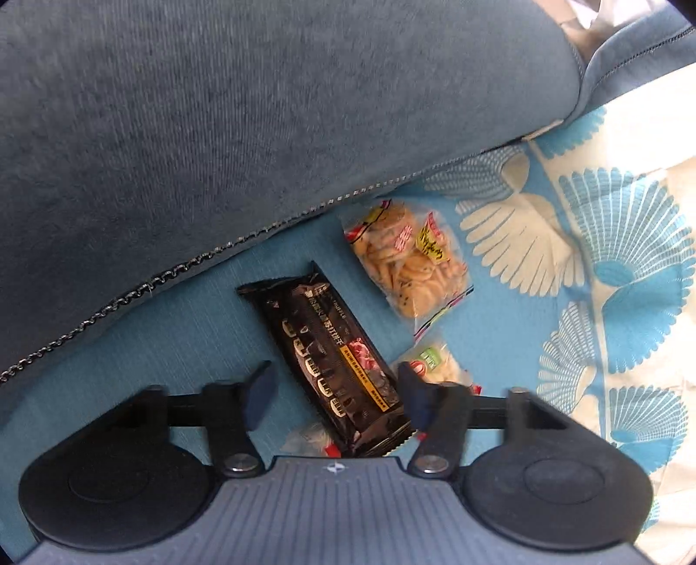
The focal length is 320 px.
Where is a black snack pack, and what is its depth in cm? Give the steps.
Pixel: (331, 360)
Opposite edges: (297, 380), (367, 336)
Span in pixels = √((367 − 297)² + (380 − 336)²) = 83 px
Actual span ≈ 4.4 cm
Distance from the camera = focal length × actual span ÷ span in pixels = 320 × 4.4 ÷ 83 = 17.0 cm
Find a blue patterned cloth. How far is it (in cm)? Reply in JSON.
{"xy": [491, 330], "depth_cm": 26.2}
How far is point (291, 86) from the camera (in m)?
0.064
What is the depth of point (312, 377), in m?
0.156
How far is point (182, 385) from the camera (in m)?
0.154
